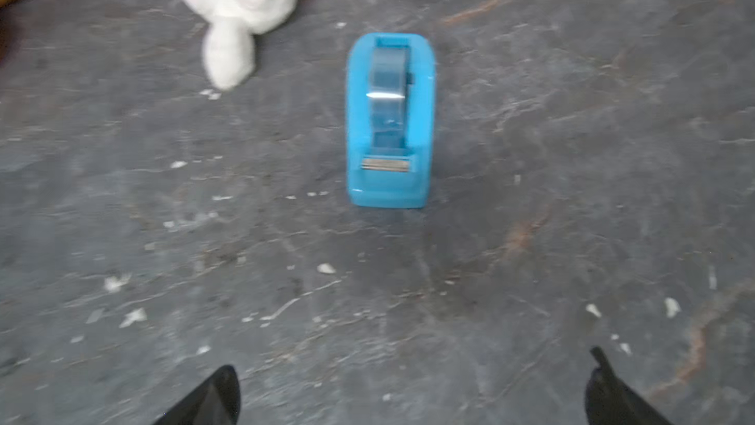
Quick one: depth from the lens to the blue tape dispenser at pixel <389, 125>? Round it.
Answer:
20 centimetres.
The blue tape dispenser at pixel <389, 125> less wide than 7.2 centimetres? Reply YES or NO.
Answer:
YES.
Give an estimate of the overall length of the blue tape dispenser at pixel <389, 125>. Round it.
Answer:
10 centimetres.
